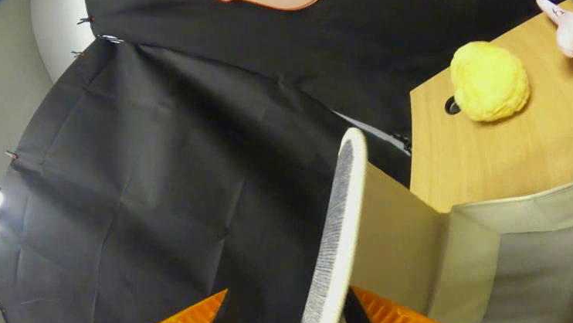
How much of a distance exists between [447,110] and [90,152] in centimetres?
102.5

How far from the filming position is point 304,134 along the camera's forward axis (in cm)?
87.0

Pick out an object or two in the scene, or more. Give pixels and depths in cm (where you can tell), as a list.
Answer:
- yellow fluffy toy (488, 81): 29.4 cm
- beige fabric storage box (527, 202)
- wooden table (527, 145)

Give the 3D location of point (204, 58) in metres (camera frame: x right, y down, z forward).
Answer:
(-0.307, -0.455, 0.854)

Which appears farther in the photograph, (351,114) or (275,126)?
(351,114)

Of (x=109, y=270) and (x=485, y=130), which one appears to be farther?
(x=109, y=270)

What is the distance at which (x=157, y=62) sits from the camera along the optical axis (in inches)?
32.11

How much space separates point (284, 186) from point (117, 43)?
97.9cm

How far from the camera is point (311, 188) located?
2.654ft

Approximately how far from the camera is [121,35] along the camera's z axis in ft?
2.48

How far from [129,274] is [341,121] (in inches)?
36.39

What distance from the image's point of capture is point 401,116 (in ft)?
3.00

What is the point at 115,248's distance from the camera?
0.57 metres

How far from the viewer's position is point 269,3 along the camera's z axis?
596 millimetres

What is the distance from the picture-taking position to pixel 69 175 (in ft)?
1.96

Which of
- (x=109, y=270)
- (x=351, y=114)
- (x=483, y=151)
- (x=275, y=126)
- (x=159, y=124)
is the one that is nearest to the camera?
(x=483, y=151)

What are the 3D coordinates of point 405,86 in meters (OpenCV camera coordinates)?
(0.403, -0.302, 0.767)

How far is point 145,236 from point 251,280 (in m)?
0.34
